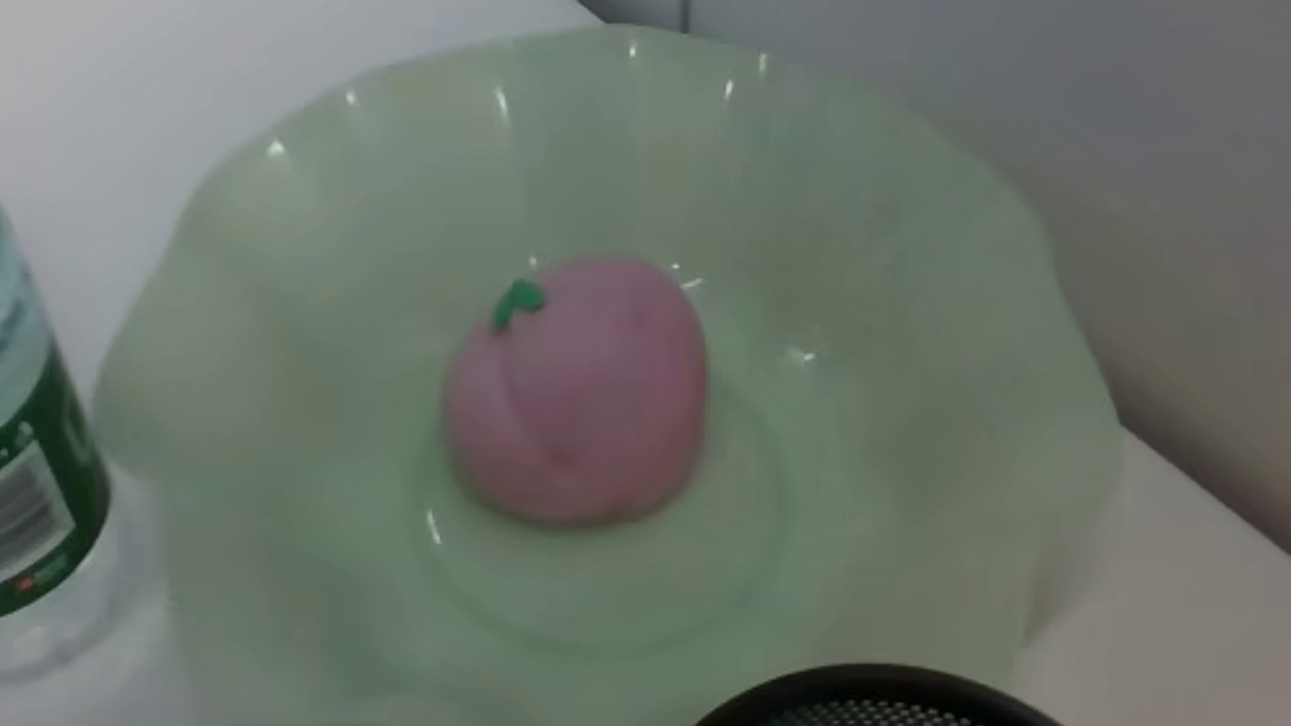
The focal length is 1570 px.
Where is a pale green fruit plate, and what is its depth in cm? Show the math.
Pixel: (914, 435)
Edges: (174, 604), (1035, 222)
Apparent size = √((1035 - 174)² + (604 - 222)²) = 942 px
Physical size ≈ 21.6 cm
Depth = focal length · physical size / apparent size = 1570 · 21.6 / 942 = 36.0 cm
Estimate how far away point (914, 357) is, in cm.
39.4
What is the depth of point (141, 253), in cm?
44.2
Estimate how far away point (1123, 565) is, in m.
0.38
